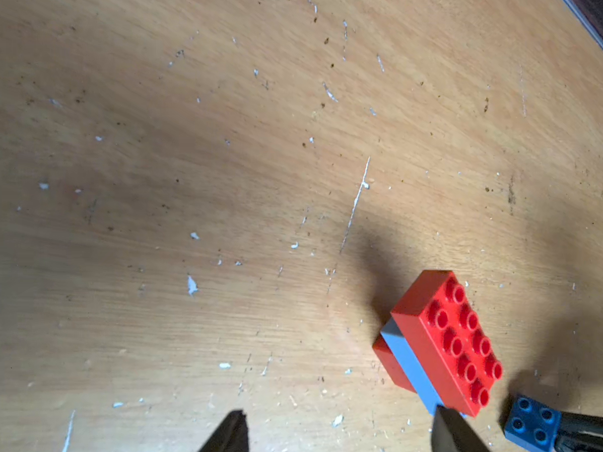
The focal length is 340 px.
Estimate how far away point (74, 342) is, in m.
0.130
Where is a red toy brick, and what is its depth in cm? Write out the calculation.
Pixel: (436, 318)
Opposite edges: (415, 281), (486, 402)
Apparent span = sqrt((486 - 415)^2 + (402 - 281)^2) = 140 px
Physical span ≈ 6.8 cm
Distance = focal length * physical span / apparent span = 340 * 6.8 / 140 = 16.5 cm
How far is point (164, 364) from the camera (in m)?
0.146
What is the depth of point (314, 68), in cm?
19.9
